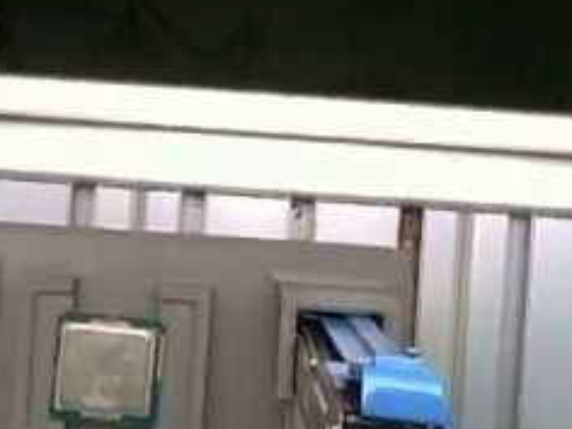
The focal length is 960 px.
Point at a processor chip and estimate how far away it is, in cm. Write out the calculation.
Position in the image: (107, 355)
Opposite edges: (101, 424), (112, 317)
Apparent span = sqrt((112 - 101)**2 + (424 - 317)**2) = 108 px
Physical span ~ 3.6 cm
Distance = focal length * physical span / apparent span = 960 * 3.6 / 108 = 32.0 cm
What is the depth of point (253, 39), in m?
1.170
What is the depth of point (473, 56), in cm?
117.8
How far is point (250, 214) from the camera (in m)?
0.347
